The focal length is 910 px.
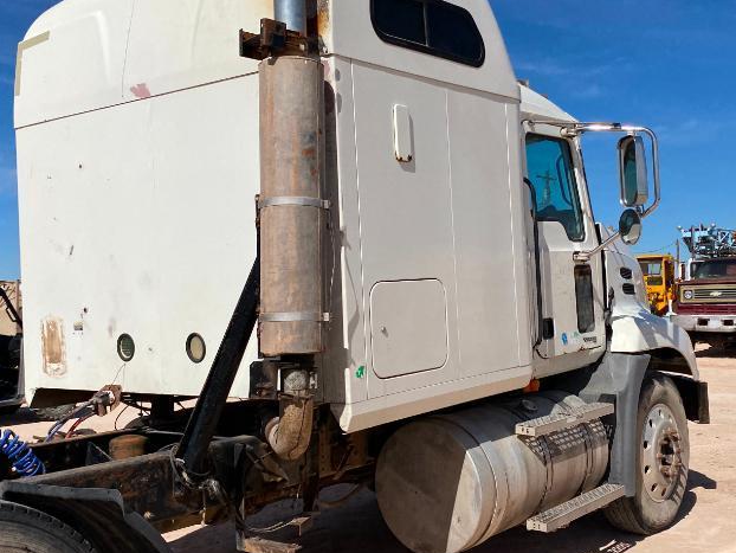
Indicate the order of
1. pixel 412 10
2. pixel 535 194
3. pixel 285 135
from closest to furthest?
pixel 285 135 < pixel 412 10 < pixel 535 194

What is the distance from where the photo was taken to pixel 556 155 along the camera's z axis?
6.13 meters

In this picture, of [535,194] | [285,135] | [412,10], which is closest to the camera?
[285,135]

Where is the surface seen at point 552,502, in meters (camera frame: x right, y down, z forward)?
(1.10, 1.35, 5.44)

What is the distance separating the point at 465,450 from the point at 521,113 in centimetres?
212

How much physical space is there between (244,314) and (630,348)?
3313mm

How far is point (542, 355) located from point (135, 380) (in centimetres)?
238

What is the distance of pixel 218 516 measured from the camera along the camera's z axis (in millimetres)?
4322

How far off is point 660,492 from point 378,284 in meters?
3.34

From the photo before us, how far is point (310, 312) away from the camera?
388 centimetres

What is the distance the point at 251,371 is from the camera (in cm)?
406

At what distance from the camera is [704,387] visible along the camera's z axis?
7096mm

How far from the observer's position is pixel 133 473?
152 inches

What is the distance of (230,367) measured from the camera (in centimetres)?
402

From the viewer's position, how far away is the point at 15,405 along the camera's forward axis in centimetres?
1390

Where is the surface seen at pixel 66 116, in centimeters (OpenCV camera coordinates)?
(-167, -89, 507)

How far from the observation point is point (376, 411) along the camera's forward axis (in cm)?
423

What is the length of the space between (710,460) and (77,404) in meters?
6.37

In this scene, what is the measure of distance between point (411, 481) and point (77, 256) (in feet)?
7.21

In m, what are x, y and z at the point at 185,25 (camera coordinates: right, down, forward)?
(-0.92, -1.27, 4.57)

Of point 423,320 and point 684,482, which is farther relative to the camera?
point 684,482

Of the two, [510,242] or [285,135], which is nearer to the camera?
[285,135]

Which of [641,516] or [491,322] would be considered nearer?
[491,322]
